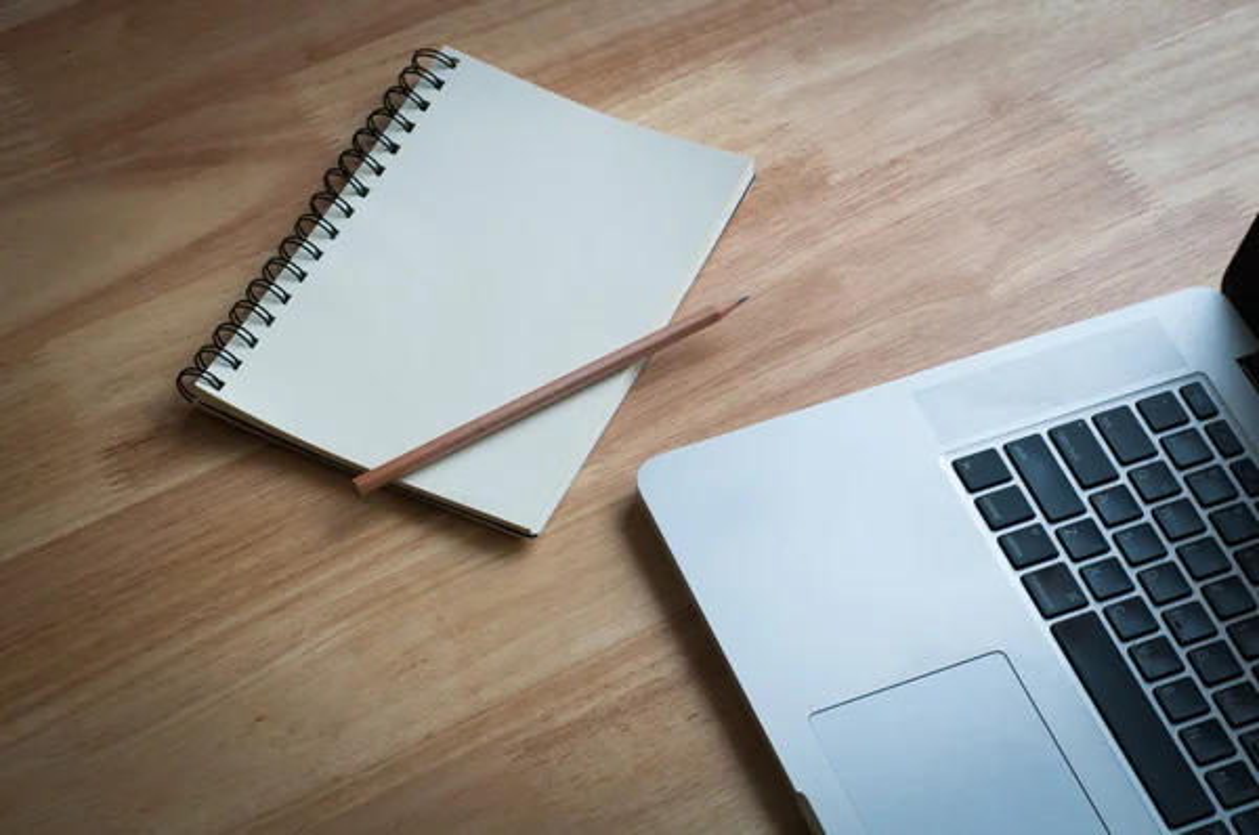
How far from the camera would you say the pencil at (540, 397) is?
34.6 inches

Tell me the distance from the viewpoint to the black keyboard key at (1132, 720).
32.0 inches

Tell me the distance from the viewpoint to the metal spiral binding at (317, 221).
36.3 inches

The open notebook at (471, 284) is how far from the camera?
35.7 inches

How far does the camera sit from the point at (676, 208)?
36.7 inches

